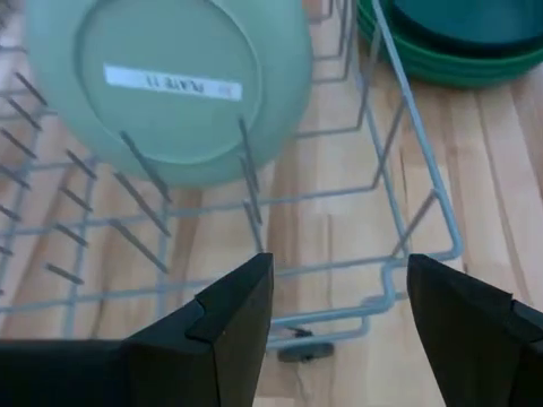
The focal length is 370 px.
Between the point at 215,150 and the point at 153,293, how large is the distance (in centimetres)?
15.6

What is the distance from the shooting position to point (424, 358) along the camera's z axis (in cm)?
28.3

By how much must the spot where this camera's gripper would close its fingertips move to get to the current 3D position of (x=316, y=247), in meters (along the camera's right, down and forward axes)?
(0.021, 0.020, 0.229)

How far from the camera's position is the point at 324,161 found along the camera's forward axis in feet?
1.244

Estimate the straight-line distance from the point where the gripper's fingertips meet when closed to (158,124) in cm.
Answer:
17.6

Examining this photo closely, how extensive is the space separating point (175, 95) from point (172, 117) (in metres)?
0.014

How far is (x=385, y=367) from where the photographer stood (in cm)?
28.4

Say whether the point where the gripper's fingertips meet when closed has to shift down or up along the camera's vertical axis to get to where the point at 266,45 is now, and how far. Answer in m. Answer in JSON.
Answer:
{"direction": "up", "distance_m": 0.109}

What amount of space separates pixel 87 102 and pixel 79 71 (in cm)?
1.8

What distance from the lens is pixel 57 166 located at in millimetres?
404

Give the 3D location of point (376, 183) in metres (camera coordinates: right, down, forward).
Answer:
(0.104, -0.020, 0.357)

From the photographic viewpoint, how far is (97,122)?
0.249 meters

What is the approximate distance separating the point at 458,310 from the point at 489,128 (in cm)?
38.2

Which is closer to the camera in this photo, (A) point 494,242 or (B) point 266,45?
(B) point 266,45

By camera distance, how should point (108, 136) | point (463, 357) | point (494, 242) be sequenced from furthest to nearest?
point (494, 242) → point (108, 136) → point (463, 357)

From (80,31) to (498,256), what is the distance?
1.181ft

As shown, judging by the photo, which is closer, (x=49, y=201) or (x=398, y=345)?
(x=398, y=345)

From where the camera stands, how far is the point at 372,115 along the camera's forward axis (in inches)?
15.75

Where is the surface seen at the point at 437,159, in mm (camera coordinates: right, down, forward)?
(172, -45, 367)

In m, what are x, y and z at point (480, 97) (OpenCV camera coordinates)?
(0.239, -0.122, 0.399)

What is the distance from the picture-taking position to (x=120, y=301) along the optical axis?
1.087 ft

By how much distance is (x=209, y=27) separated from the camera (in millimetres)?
206

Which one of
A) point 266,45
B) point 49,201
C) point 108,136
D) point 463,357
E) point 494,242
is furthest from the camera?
point 49,201

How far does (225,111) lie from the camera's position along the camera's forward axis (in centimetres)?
22.8

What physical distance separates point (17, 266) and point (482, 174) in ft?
1.492

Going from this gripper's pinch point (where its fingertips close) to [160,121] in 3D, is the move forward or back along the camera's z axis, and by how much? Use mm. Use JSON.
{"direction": "forward", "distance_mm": 131}

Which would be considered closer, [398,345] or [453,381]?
[453,381]
